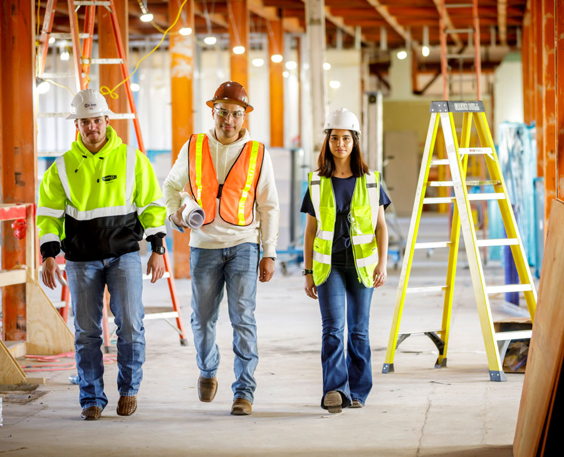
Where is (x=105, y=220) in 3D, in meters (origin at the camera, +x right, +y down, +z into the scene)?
(-1.01, -0.05, 7.67)

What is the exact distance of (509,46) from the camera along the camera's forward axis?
37.0 metres

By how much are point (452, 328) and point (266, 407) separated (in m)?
4.79

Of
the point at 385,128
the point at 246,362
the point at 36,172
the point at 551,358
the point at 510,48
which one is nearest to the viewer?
the point at 551,358

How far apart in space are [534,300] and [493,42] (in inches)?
1028

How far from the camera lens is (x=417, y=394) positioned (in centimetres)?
867

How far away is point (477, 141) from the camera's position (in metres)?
38.8

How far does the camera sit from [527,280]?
9.40 meters

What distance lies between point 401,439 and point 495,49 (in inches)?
1173

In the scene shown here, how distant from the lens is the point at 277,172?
78.1 ft

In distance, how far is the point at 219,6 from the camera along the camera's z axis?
27.8m

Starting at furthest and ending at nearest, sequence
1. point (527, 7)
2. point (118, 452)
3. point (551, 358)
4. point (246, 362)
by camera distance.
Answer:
point (527, 7)
point (246, 362)
point (118, 452)
point (551, 358)

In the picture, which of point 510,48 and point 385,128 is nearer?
point 510,48

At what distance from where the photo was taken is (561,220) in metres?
5.99

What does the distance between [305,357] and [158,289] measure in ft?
26.0

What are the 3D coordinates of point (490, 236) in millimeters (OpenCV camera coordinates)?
(3716, 139, 23709)

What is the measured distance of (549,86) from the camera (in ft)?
44.7

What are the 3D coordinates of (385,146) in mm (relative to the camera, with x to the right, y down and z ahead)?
(3496, -2774, 45217)

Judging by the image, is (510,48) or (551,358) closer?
(551,358)

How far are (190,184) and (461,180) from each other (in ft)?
7.52

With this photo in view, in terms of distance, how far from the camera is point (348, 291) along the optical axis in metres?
7.88

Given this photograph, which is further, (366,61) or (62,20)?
(366,61)

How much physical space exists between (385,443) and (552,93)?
742 cm
